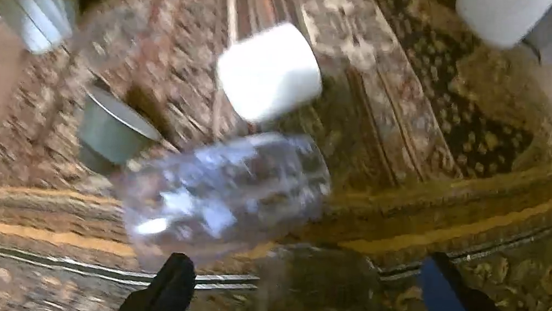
When pixel columns are numbered from the right, which object has the smaller column index, the green cup @ column 115, row 130 or the white cup @ column 268, row 81?
[A] the white cup
[B] the green cup
A
If a divider were set up midway between the green cup @ column 115, row 130 and the white cup @ column 268, row 81, which compartment would the green cup @ column 115, row 130 end up in, from the camera's view: left or right?
[A] right
[B] left
B
To hold on to the part of the patterned cloth @ column 475, row 179 with a single half-width crop, which side should I cut away, right or left?
[A] left
[B] right
A
